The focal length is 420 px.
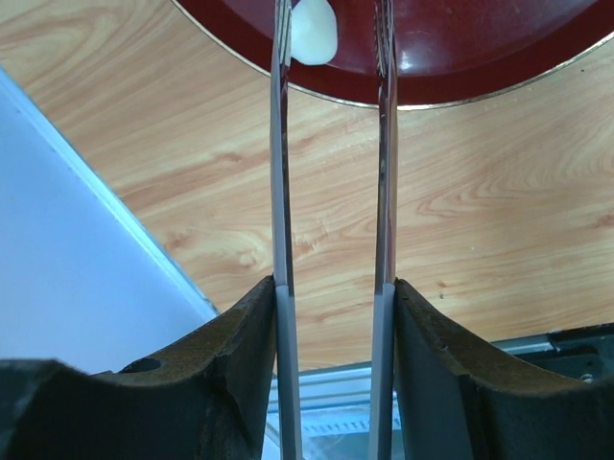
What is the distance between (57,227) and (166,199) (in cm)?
11.1

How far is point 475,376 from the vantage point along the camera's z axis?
64 millimetres

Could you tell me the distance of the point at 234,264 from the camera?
0.375 meters

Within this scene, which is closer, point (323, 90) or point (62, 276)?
point (323, 90)

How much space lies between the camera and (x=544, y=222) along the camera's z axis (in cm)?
28.7

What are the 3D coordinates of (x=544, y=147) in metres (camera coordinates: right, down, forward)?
(0.152, -0.053, 0.253)

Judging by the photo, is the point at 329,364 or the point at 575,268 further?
the point at 329,364

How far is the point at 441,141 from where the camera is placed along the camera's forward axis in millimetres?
265

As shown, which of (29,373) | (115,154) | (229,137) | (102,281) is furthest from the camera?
(102,281)

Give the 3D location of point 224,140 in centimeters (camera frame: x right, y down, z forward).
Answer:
(-5.7, -6.3, 29.7)

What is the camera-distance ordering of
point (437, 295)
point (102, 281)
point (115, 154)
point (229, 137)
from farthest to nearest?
1. point (102, 281)
2. point (437, 295)
3. point (115, 154)
4. point (229, 137)

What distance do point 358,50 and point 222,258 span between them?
21.3 cm

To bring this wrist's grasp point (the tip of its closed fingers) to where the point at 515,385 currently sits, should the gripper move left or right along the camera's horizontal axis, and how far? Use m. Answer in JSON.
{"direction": "right", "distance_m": 0.020}

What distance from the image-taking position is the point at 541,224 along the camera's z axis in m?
0.289

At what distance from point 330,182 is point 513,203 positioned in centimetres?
13.1

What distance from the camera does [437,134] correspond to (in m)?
0.263

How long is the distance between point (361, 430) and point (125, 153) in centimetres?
42.8

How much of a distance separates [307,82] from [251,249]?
0.166 m

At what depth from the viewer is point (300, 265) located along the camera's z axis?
36.0cm

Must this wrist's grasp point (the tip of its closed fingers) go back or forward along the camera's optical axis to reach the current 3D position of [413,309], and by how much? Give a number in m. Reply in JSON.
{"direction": "back", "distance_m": 0.042}

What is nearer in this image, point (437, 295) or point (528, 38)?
point (528, 38)

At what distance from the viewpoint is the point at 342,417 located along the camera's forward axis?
511 millimetres

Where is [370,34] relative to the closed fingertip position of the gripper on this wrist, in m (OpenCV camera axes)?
(0.026, -0.129, 0.082)

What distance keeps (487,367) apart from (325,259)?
279 mm

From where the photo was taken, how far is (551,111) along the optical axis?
0.239m

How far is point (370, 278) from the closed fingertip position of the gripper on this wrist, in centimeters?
21.1

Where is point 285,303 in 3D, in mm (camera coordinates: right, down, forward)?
(-6, 23, 129)
